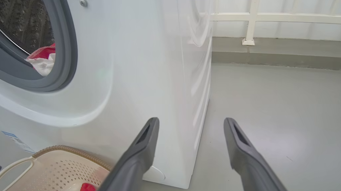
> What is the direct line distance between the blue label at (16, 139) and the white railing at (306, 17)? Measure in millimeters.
It's about 1288 millimeters.
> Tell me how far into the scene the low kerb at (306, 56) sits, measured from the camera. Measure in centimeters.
Roughly 76.2 centimeters from the viewpoint.
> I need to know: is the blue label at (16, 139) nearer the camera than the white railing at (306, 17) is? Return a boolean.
True
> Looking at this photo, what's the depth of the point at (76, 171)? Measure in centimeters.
I'd say 45.8 centimeters.
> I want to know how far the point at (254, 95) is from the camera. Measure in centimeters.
It's 67.6 centimeters away.
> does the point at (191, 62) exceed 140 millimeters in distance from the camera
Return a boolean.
True
